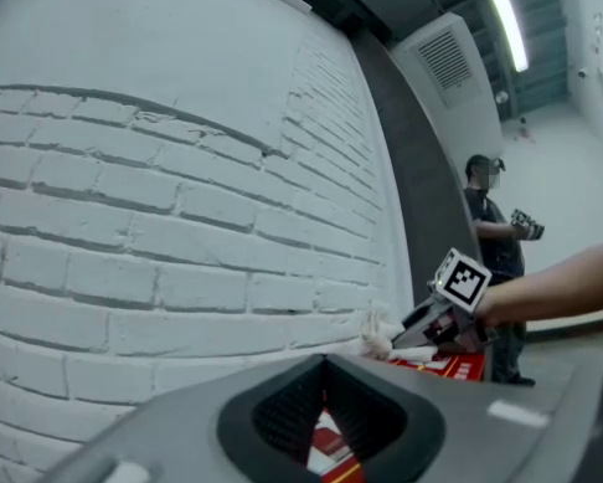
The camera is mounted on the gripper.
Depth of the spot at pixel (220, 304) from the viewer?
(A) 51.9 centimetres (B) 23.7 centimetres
(B)
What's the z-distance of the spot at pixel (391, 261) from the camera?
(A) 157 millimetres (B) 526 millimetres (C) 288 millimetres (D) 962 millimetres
(B)
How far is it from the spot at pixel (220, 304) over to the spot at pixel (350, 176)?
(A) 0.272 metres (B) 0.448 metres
(B)
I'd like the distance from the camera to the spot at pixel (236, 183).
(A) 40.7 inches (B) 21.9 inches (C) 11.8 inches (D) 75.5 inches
(C)
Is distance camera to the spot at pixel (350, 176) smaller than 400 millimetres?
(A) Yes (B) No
(B)
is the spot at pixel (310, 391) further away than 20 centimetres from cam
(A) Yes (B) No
(B)
